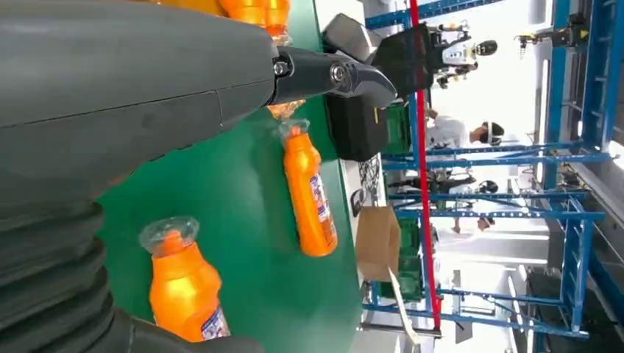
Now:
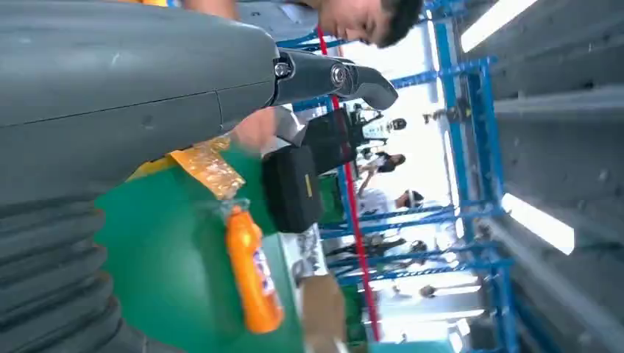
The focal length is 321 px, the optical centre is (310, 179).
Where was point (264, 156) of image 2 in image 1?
hidden
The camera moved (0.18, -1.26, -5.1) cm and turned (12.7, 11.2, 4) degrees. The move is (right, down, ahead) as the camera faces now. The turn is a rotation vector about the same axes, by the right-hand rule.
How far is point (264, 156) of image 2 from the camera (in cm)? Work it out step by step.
Same point in image 1: hidden, so can't triangulate
Depth ≈ 100.6 cm
